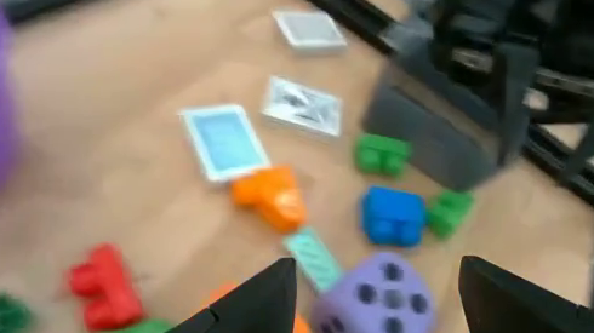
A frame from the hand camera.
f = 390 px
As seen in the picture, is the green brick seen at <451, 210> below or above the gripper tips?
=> above
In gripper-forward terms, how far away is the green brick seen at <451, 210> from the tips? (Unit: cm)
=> 33.9 centimetres
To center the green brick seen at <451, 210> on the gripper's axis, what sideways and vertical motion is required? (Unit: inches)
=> right 4.8 inches; down 4.5 inches
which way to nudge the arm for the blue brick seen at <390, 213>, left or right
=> right
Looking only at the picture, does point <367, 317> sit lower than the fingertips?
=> yes
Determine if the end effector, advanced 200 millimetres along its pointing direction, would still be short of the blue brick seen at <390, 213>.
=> yes
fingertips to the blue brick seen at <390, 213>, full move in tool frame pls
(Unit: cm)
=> right 4.6 centimetres; down 10.5 centimetres; forward 30.5 centimetres
